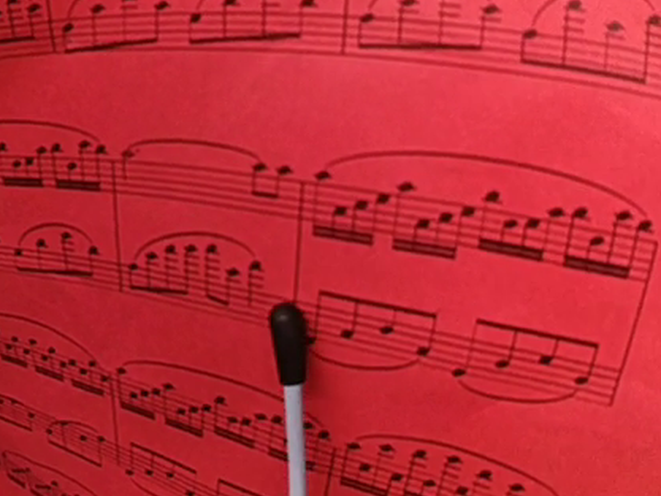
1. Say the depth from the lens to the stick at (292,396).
~8.4 cm
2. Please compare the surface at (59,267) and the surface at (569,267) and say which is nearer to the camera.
The surface at (569,267)
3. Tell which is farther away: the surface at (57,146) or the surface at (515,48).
The surface at (57,146)
